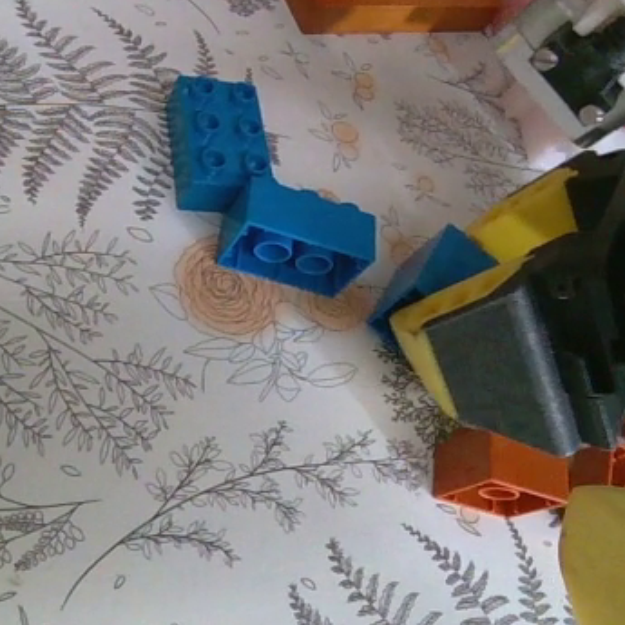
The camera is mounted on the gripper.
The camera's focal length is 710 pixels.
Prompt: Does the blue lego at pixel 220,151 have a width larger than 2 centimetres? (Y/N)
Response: Y

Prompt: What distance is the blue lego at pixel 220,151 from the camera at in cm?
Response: 25 centimetres

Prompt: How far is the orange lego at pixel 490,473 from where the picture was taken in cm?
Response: 22 centimetres

